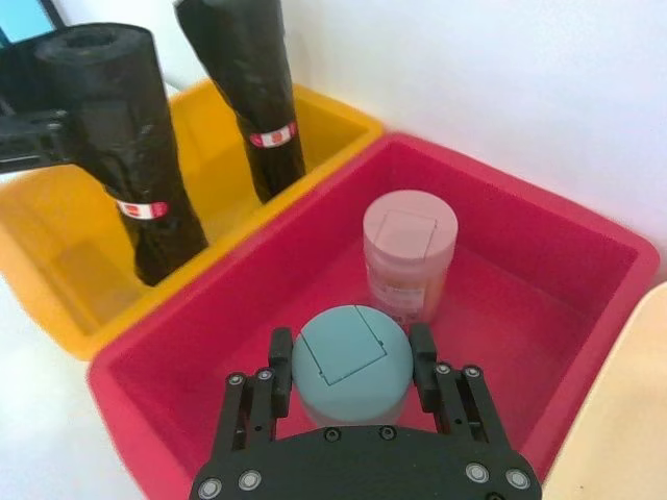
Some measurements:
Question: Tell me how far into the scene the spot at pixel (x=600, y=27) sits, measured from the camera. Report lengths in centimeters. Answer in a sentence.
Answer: The distance from the camera to the spot at pixel (x=600, y=27) is 18.2 centimeters.

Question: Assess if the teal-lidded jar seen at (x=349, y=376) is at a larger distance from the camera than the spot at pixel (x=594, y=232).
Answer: No.

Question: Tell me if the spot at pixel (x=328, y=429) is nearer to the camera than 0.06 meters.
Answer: No.

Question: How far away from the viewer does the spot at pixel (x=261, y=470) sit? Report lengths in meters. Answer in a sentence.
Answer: The z-distance from the camera to the spot at pixel (x=261, y=470) is 0.096 meters.

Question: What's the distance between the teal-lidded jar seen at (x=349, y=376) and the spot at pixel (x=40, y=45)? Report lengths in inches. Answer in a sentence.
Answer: The teal-lidded jar seen at (x=349, y=376) and the spot at pixel (x=40, y=45) are 7.1 inches apart.

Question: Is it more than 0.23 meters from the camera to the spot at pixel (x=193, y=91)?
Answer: Yes.

